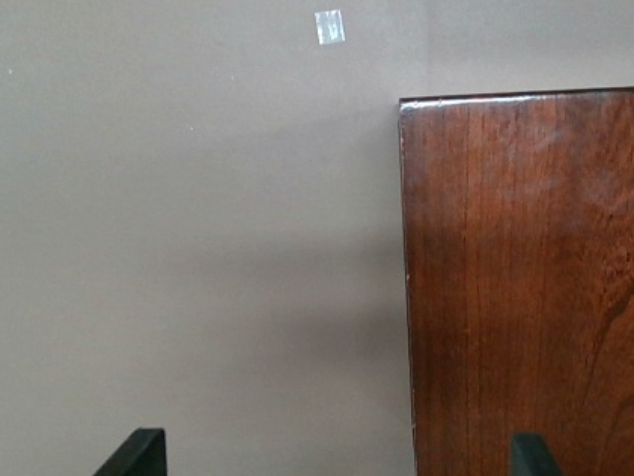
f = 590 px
Between pixel 448,297 and pixel 216,250, the one that lies farther from the camera is pixel 216,250.
From the lens, the box located at 606,309 is about 36.3 cm away.
The distance from the camera to pixel 142,321 comes out to 63.0 cm.
The range from the camera to pixel 103,427 is 66.0 cm.
Looking through the camera, pixel 431,430 is about 39.4 cm away.
